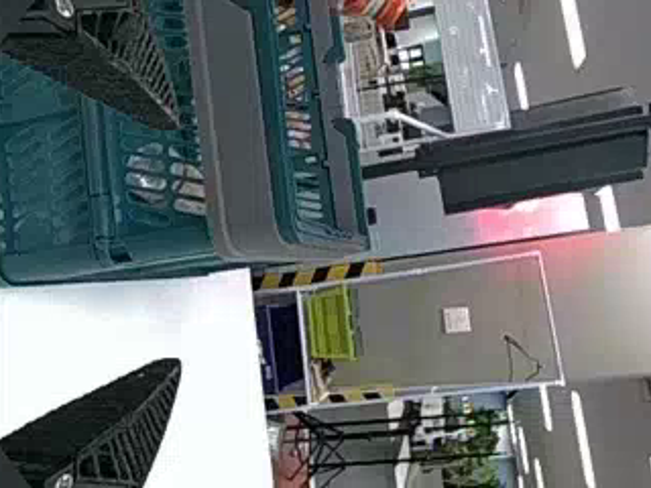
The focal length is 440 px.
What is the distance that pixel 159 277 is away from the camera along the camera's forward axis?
56.2cm

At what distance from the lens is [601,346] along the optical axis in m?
1.987

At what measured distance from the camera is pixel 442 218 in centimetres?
225.5

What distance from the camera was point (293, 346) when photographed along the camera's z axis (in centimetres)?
214.3

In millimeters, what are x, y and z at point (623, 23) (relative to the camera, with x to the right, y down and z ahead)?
(2193, -1628, 3061)

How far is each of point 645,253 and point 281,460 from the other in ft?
7.721

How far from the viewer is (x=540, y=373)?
2.042 metres

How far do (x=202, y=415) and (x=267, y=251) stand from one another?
0.406 metres

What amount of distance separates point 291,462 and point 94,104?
9.528 ft

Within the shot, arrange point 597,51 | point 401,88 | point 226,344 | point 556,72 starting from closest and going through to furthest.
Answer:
point 226,344, point 597,51, point 556,72, point 401,88

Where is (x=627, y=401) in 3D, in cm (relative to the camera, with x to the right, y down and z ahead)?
(225.6, 118.0, 311.9)

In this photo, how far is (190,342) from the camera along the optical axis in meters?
0.613

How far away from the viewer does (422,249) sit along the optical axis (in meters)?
2.274

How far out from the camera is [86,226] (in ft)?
1.070

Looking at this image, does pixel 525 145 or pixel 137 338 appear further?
pixel 525 145

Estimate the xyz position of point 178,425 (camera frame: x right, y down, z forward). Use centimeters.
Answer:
(-18.1, 22.5, 56.0)

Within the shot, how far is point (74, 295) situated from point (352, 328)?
5.946ft

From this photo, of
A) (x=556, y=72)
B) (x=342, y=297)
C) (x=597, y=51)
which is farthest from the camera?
(x=556, y=72)

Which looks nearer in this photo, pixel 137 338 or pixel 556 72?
pixel 137 338

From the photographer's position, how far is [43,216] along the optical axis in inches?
13.22

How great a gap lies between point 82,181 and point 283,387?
1.789 m

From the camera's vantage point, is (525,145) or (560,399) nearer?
(525,145)

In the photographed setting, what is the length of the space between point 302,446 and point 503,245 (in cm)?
178.0
